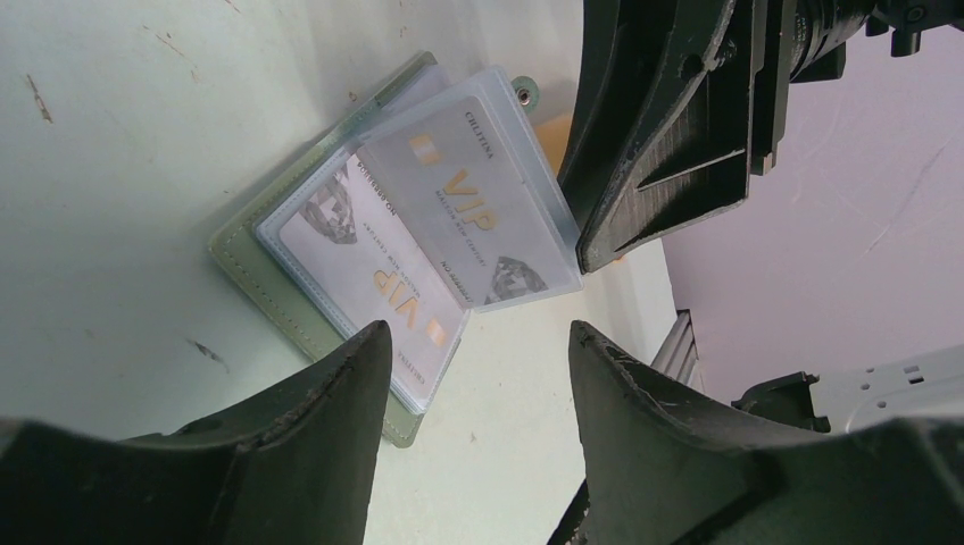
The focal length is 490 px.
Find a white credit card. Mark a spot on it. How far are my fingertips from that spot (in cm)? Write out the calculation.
Where the fingertips would meet: pixel (479, 332), depth: about 14.9 cm
White credit card: pixel (440, 164), depth: about 17.6 cm
Ahead = object depth - fingertip depth = 17.6 - 14.9 = 2.7 cm
Right of the fingertips: about -1.4 cm
Down from the fingertips: about -5.7 cm
Total distance = sqrt(ahead^2 + right^2 + down^2) = sqrt(2.7^2 + (-1.4)^2 + (-5.7)^2) = 6.5 cm
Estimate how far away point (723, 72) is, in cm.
18.3
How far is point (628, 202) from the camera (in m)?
0.186
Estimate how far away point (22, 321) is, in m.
0.104
